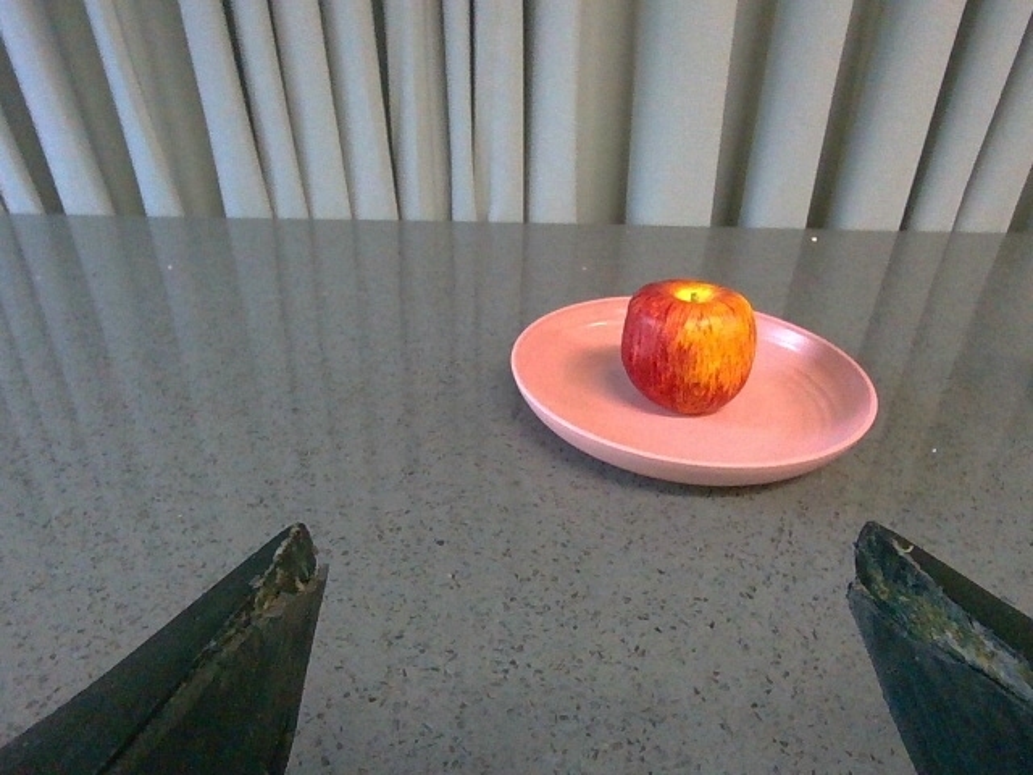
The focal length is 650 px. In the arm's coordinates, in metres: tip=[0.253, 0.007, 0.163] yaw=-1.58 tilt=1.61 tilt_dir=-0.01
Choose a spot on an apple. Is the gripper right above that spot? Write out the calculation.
Apple: at (690, 346)
Spot straight below the gripper: below the image
Gap right in the image ≈ 0.079 m
Gap up in the image ≈ 0.213 m
Image right, in the arm's axes = (cos(yaw), sin(yaw)) = (cos(-1.58), sin(-1.58)) = (-0.009, -1.000)
Image up, in the arm's axes = (-sin(yaw), cos(yaw)) = (1.000, -0.009)
Move = gap right · image right + gap up · image up = 0.079 · (-0.009, -1.000) + 0.213 · (1.000, -0.009) = (0.212, -0.081) m
Goal = tip + move = (0.253, 0.007) + (0.212, -0.081) = (0.465, -0.074) m
Length of the move = √(0.212² + (-0.081)²) = 0.227 m
Lined up (within 0.02 m)? 0.227 ≥ 0.02, so no
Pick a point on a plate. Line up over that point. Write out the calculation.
Plate: at (565, 378)
Spot straight below the gripper: below the image
Gap right in the image ≈ 0.024 m
Gap up in the image ≈ 0.261 m
Image right, in the arm's axes = (cos(yaw), sin(yaw)) = (cos(-1.58), sin(-1.58)) = (-0.009, -1.000)
Image up, in the arm's axes = (-sin(yaw), cos(yaw)) = (1.000, -0.009)
Move = gap right · image right + gap up · image up = 0.024 · (-0.009, -1.000) + 0.261 · (1.000, -0.009) = (0.261, -0.026) m
Goal = tip + move = (0.253, 0.007) + (0.261, -0.026) = (0.514, -0.019) m
Length of the move = √(0.261² + (-0.026)²) = 0.262 m
Lined up to begin with (within 0.02 m)? 0.262 ≥ 0.02, so no
